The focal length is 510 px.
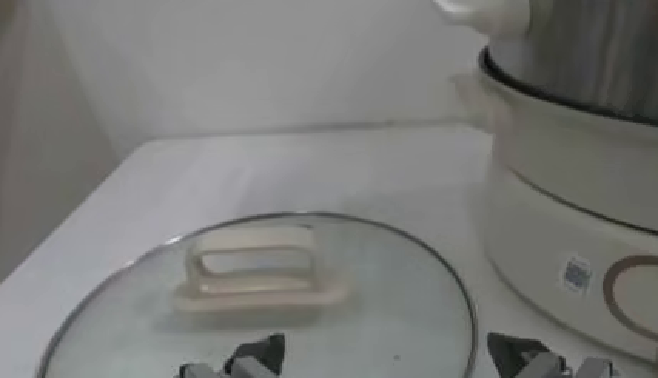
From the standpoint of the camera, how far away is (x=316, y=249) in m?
0.320

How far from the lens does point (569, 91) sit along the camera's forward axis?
0.257 m

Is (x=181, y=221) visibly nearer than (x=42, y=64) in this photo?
Yes

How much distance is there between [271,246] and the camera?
0.315m

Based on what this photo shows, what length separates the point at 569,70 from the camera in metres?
0.252

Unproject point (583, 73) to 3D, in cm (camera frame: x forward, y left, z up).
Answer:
(24.6, -12.6, 5.7)

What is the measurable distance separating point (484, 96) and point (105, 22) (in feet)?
1.658

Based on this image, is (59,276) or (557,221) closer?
(557,221)

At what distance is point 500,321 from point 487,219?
85 mm

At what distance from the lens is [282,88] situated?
66.2 cm

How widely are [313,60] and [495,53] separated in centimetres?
35.2

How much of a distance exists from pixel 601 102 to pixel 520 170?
0.265 ft

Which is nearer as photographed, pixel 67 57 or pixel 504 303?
pixel 504 303

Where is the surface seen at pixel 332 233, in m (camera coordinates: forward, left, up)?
(0.442, -0.003, -0.039)

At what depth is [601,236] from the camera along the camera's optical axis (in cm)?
26.7

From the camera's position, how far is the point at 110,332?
358 millimetres

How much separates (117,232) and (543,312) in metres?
0.382

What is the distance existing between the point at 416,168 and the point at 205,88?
298 mm

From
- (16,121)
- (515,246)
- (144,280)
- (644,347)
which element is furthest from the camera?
(16,121)

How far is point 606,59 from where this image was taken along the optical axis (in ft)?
0.764

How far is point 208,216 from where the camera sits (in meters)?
0.497

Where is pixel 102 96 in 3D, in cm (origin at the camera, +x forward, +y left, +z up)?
(68.0, 29.1, 11.8)

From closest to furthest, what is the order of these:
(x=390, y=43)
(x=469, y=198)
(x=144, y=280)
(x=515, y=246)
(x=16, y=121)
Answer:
(x=515, y=246)
(x=144, y=280)
(x=469, y=198)
(x=390, y=43)
(x=16, y=121)
